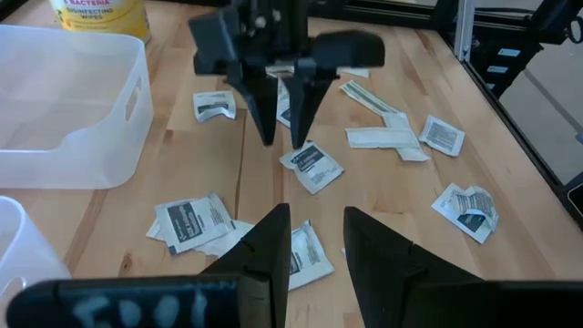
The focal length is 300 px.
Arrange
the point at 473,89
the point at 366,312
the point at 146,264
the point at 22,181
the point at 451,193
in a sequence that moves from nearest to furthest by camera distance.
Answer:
the point at 366,312 < the point at 146,264 < the point at 22,181 < the point at 451,193 < the point at 473,89

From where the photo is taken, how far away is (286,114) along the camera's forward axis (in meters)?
0.370

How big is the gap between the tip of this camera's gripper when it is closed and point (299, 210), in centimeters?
17.8

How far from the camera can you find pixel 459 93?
17.77 inches

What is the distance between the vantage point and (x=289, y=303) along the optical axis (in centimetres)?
23.1

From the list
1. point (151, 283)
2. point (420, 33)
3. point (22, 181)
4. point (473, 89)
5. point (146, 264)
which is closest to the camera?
point (151, 283)

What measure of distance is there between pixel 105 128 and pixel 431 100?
0.408m

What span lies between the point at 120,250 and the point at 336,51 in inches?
9.16

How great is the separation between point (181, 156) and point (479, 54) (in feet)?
2.095

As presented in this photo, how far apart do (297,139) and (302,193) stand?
0.055m

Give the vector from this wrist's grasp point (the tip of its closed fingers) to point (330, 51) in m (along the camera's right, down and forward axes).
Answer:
(0.017, -0.104, 0.107)

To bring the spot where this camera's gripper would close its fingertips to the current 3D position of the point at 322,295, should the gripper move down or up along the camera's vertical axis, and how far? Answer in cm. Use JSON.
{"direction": "down", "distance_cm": 8.5}

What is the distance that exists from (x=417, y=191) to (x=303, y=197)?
126 mm

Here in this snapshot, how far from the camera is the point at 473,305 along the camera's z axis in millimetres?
42

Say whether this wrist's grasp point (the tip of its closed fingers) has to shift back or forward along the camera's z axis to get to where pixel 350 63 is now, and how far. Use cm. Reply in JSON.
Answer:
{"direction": "forward", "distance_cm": 10.0}

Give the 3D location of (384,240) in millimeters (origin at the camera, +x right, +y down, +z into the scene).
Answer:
(24, 19, 77)

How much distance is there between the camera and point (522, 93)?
1.800 meters

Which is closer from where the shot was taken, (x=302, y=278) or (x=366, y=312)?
(x=366, y=312)

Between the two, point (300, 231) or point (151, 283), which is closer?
point (151, 283)

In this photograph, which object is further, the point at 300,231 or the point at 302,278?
the point at 300,231

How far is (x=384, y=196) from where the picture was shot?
1.015 feet

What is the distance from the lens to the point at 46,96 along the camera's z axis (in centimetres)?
34.0

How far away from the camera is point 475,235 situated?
0.952 feet

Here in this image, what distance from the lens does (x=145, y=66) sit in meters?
0.293

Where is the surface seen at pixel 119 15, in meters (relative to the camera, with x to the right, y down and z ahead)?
(-0.225, -0.196, 0.379)

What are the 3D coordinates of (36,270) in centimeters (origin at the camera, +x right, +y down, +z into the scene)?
(-16.1, 6.4, 18.3)

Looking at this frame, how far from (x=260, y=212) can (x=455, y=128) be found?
288 mm
